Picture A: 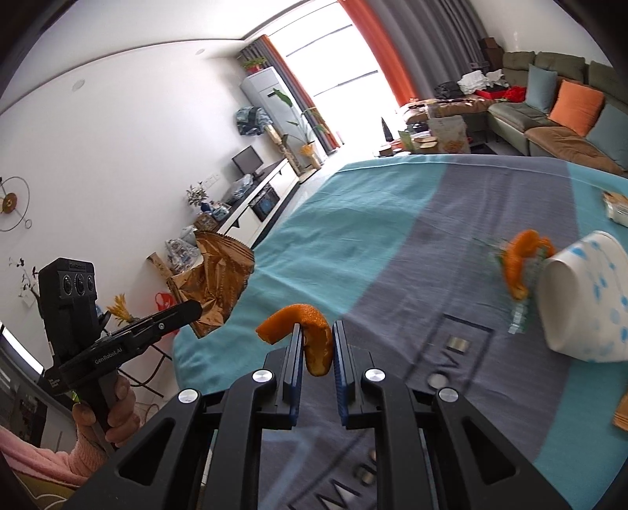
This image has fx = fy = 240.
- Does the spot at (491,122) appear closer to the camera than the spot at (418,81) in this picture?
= Yes
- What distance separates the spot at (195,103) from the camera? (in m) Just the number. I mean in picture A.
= 1.84
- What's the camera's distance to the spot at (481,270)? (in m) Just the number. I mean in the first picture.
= 0.14
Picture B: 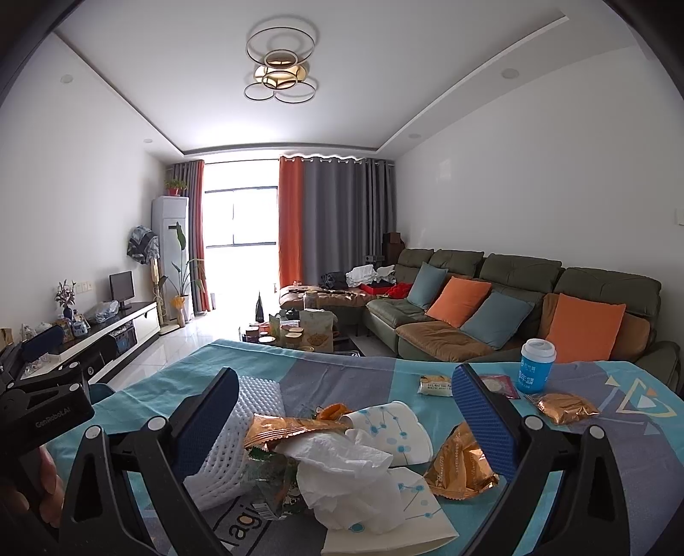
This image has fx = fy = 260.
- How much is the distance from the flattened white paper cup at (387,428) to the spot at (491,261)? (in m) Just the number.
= 1.78
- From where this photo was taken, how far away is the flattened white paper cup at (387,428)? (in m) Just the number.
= 0.22
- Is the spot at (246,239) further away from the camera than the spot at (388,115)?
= Yes
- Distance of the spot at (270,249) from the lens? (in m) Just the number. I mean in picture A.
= 0.30
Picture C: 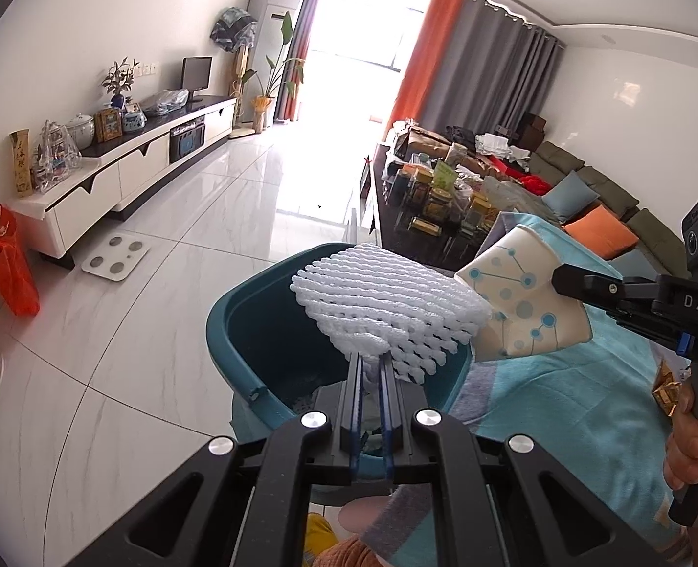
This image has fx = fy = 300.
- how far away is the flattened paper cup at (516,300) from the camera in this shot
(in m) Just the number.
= 0.16
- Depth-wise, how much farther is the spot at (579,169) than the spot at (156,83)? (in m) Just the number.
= 0.46
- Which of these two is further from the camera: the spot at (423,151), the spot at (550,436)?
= spot at (423,151)
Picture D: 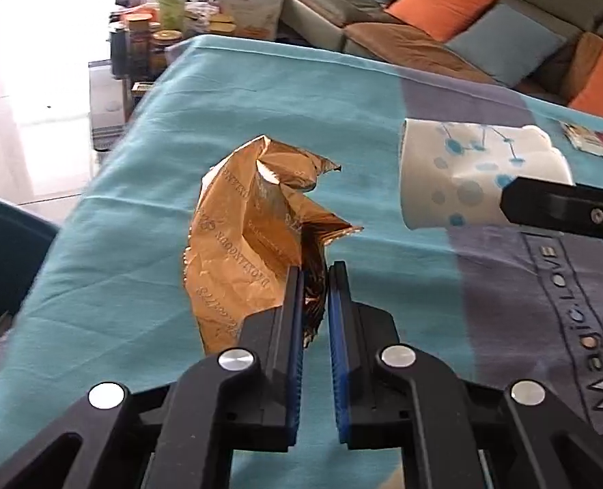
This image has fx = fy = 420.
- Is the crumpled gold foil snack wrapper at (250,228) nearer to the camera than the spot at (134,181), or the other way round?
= crumpled gold foil snack wrapper at (250,228)
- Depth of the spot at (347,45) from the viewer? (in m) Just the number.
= 1.57
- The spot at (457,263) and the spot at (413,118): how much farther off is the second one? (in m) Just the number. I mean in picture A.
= 1.39
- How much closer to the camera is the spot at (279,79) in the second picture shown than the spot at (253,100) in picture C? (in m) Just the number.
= 0.81
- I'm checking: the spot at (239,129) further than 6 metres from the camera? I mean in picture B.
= No
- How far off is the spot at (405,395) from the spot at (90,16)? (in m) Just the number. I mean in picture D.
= 2.79
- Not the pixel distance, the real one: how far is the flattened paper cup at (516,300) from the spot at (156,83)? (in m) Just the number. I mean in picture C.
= 2.17
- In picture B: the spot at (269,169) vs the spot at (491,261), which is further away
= spot at (269,169)
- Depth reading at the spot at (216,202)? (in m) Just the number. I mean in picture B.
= 3.21
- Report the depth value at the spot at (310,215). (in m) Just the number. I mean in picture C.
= 1.58
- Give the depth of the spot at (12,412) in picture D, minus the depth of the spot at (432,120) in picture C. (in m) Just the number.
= -2.76
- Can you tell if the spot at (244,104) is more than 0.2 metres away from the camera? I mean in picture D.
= Yes
